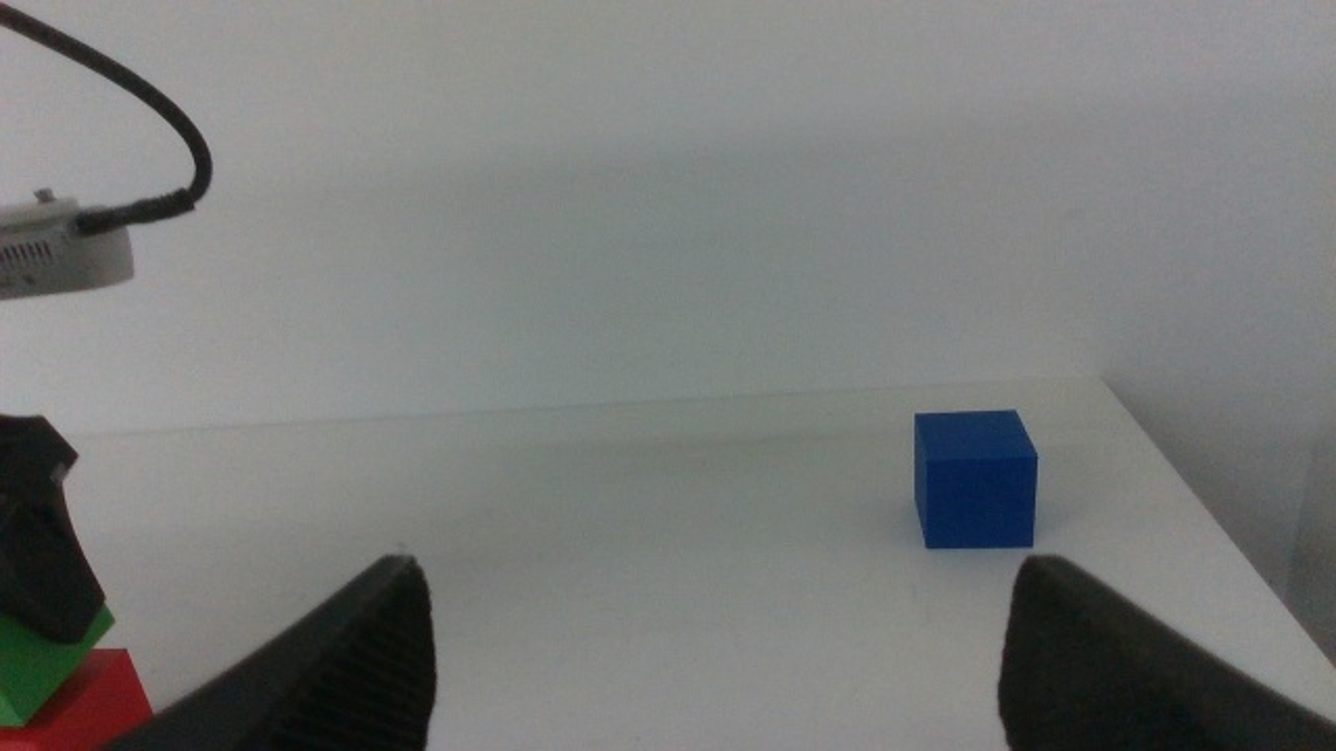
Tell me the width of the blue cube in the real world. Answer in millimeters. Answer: roughly 55 mm
